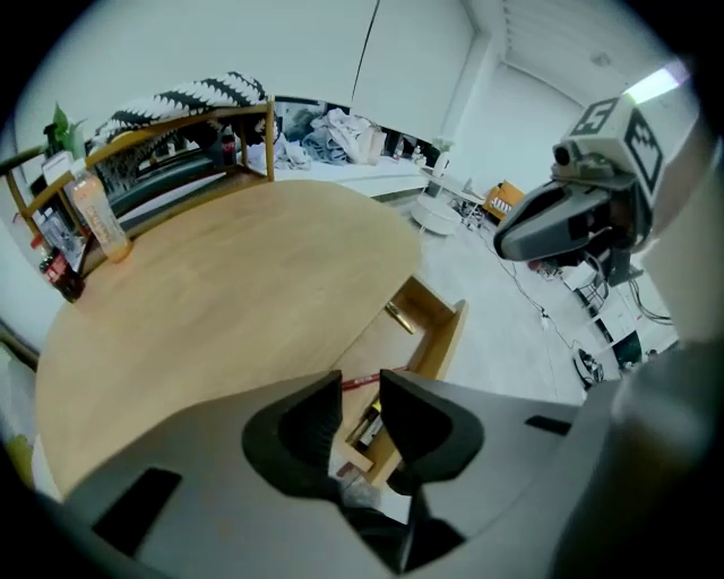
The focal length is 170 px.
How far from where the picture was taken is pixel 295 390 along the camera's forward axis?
0.275 feet

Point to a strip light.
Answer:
(657, 85)

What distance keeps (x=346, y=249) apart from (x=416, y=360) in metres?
0.267

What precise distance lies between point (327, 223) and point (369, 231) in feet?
0.308

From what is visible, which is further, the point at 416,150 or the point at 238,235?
the point at 416,150

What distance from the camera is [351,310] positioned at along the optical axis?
9.33 inches

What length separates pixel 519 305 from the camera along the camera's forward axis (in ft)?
3.693

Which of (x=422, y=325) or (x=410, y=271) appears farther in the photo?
(x=422, y=325)

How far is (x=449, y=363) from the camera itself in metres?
0.256

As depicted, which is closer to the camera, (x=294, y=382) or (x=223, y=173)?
(x=294, y=382)

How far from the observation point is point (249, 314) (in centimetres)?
19.7

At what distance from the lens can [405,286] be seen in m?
0.410

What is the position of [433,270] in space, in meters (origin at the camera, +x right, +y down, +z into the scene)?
(0.495, -0.131, 1.114)

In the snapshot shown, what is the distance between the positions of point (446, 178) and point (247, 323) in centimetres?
165.4

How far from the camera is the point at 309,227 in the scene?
0.332m

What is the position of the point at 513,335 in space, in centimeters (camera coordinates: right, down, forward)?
(101.3, 30.4, 90.5)

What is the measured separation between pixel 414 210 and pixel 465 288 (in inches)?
32.44

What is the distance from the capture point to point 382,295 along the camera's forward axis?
0.870ft
